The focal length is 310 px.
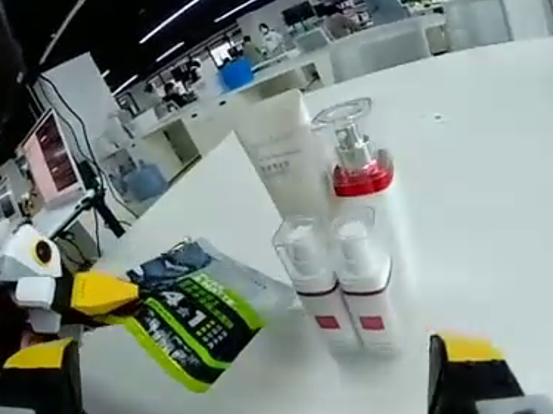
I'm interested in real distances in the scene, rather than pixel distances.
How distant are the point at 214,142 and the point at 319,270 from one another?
3.015m

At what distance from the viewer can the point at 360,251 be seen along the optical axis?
15.6cm

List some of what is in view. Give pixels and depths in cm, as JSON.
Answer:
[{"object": "red collar", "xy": [351, 170], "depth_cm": 18.5}, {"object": "white tube", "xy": [282, 155], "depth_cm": 20.4}]

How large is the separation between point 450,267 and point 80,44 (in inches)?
206.86

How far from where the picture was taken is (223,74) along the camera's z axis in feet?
9.224

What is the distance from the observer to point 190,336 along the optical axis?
167 millimetres

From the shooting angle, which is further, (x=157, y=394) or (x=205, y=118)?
(x=205, y=118)

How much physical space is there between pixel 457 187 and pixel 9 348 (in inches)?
19.32

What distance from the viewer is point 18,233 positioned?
211 mm

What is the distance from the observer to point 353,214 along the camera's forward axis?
0.544 ft

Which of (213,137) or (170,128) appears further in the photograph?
(170,128)

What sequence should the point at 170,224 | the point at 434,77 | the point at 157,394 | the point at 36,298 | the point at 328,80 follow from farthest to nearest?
the point at 328,80, the point at 434,77, the point at 170,224, the point at 157,394, the point at 36,298

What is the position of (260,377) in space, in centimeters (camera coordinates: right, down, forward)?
(-1.1, 14.4, 23.4)

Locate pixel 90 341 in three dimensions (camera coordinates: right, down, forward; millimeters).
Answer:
(-275, 204, 373)

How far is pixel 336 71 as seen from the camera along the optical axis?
1.180m

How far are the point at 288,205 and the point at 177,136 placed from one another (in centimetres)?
372.4

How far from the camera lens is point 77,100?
3.556 m

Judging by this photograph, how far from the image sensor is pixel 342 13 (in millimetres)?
3691
